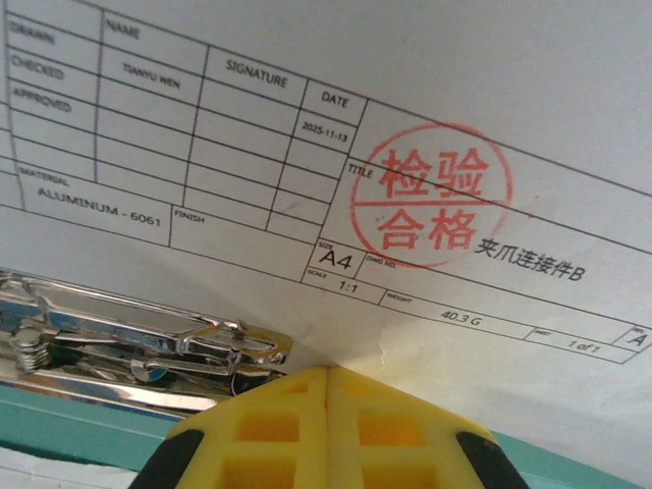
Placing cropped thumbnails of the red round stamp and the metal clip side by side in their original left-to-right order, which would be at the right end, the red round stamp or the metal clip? The red round stamp
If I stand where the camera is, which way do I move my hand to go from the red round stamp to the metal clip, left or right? Left
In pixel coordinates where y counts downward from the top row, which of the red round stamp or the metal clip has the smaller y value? The red round stamp
